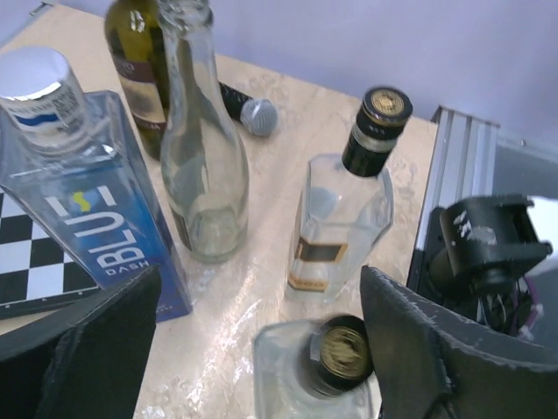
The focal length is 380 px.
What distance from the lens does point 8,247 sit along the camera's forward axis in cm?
41.7

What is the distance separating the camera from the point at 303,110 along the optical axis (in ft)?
1.935

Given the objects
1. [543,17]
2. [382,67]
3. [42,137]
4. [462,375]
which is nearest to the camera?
[462,375]

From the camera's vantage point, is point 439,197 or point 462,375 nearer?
point 462,375

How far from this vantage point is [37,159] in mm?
172

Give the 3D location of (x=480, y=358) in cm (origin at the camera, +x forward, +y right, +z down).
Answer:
(6.3, 3.4, 2.5)

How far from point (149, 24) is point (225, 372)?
352mm

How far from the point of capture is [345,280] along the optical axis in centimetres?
37.2

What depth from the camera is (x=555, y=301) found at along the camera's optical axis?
17.76 inches

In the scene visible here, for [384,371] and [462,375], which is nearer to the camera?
[462,375]

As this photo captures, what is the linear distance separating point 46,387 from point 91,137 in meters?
0.134

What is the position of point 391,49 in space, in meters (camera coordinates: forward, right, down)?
(0.560, 0.167, -0.238)

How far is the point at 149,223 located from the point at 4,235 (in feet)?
0.964

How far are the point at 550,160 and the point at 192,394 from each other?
59.8 centimetres

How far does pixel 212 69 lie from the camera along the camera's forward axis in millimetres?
250

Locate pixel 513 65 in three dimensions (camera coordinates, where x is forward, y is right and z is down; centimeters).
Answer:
(51.4, 32.4, -19.8)

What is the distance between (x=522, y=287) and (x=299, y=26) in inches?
18.87

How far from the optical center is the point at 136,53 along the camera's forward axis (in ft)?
1.199

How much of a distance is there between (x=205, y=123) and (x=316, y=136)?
1.023 ft

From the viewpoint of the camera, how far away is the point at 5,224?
43.1cm

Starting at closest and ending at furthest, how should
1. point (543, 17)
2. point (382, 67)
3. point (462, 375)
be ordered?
1. point (462, 375)
2. point (543, 17)
3. point (382, 67)

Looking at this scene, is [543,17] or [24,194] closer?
[24,194]

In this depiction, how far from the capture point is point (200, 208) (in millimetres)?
344
